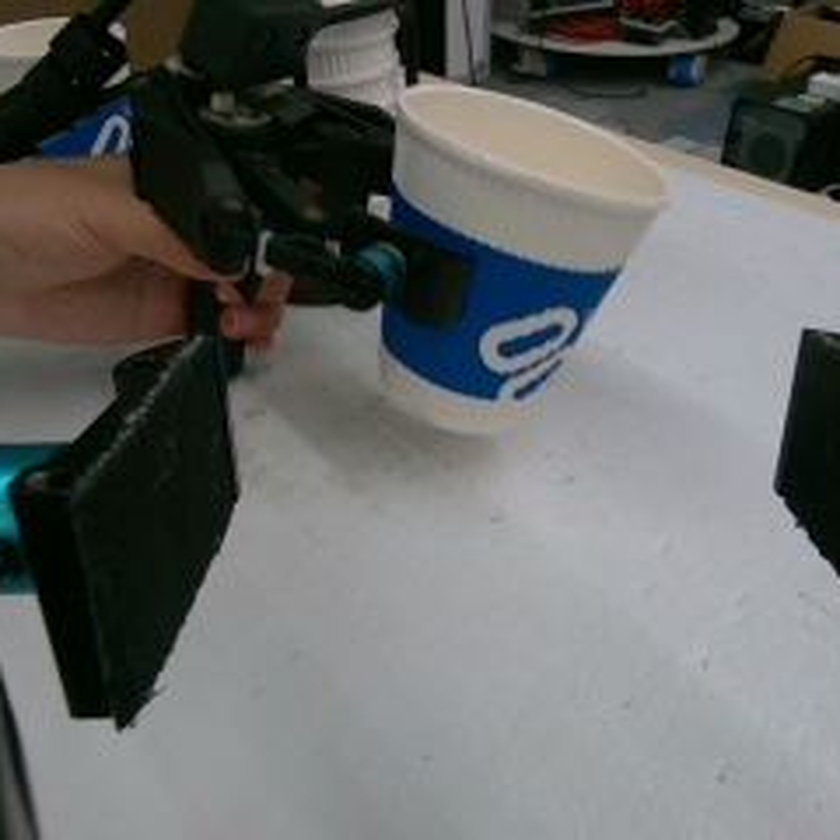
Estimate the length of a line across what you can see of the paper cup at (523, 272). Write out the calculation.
Real span ~ 10.5 cm
Edge pixels: (513, 425), (535, 107)
Span in pixels = sqrt((535 - 513)**2 + (425 - 107)**2) = 319 px
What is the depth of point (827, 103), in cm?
153.9
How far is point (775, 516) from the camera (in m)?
0.261
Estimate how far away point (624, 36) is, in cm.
292.6
